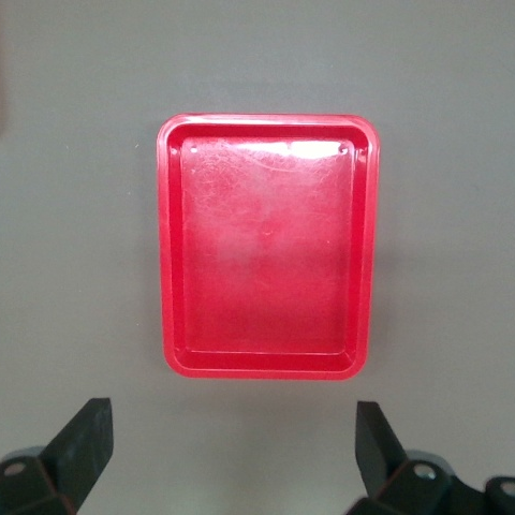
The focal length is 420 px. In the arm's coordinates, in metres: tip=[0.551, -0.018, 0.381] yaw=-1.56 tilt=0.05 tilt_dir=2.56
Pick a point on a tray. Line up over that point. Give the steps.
Tray: at (268, 195)
Spot straight below the gripper: (262, 259)
Gap right in the image: about 0.010 m
Gap up in the image: about 0.082 m
Image right, in the arm's axes = (cos(yaw), sin(yaw)) = (cos(-1.56), sin(-1.56)) = (0.011, -1.000)
Image up, in the arm's axes = (-sin(yaw), cos(yaw)) = (1.000, 0.011)
Move = gap right * image right + gap up * image up = 0.010 * (0.011, -1.000) + 0.082 * (1.000, 0.011) = (0.082, -0.009) m
Target = tip + move = (0.551, -0.018) + (0.082, -0.009) = (0.633, -0.027) m
Distance to move = sqrt(0.082^2 + (-0.009)^2) = 0.082 m
Already lined up (within 0.02 m)? 0.082 >= 0.02, so no
